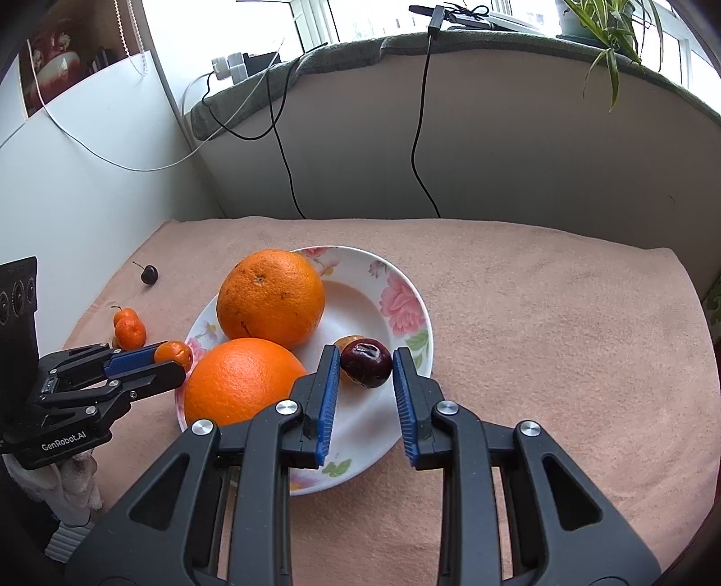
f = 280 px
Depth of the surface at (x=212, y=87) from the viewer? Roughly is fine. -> About 0.42 metres
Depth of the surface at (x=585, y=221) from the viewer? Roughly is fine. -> About 0.30 metres
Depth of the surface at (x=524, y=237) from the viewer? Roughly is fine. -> About 0.22 metres
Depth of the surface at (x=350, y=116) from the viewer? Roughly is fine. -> About 0.33 metres
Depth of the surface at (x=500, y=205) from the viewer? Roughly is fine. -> About 0.35 metres
